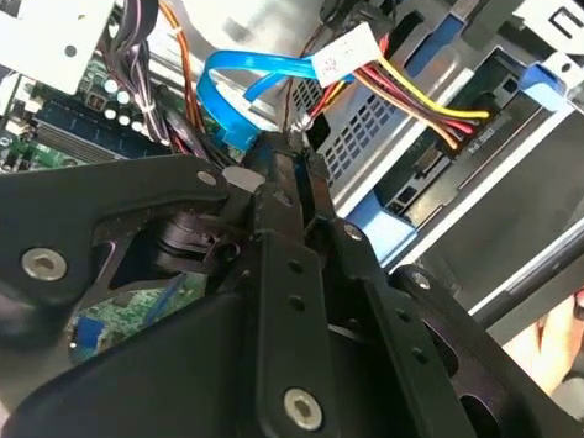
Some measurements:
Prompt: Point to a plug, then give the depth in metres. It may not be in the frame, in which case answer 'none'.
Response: (472, 125), 0.177m

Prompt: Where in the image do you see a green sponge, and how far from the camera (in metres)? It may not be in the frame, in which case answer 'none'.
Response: none

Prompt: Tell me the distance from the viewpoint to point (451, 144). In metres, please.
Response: 0.181m

